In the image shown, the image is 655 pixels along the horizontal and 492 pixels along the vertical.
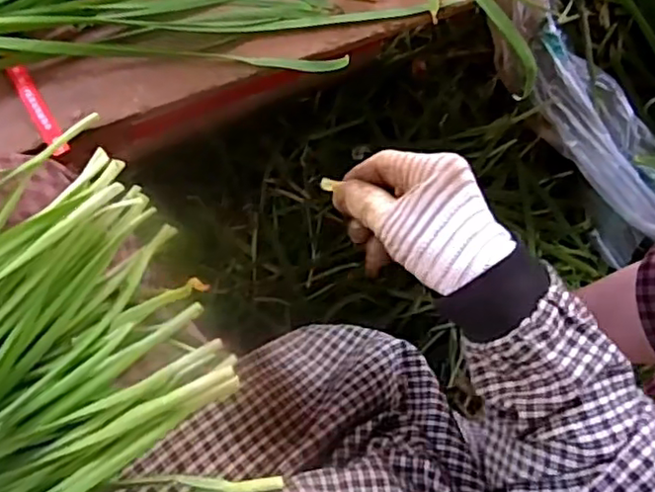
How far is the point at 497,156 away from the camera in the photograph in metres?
0.658

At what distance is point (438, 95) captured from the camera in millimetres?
726

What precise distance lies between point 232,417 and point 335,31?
264mm

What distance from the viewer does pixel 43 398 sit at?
0.335 meters

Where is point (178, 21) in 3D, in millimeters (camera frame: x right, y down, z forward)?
(-105, -159, 431)

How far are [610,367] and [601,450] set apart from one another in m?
0.043

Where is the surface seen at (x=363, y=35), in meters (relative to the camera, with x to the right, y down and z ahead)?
(0.025, -0.148, 0.429)

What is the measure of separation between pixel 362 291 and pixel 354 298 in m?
0.011

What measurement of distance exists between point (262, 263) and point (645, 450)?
44.4 centimetres

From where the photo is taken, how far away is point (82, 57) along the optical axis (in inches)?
16.88

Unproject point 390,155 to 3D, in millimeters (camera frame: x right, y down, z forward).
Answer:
(39, -58, 388)

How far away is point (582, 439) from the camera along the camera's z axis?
340 millimetres

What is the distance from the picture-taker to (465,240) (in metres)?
0.358

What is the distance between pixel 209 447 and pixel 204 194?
0.383m

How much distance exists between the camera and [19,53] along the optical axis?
1.414 feet

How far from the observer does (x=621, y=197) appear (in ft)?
1.853

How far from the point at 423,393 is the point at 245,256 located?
30.8 cm

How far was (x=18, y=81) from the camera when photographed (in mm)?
429
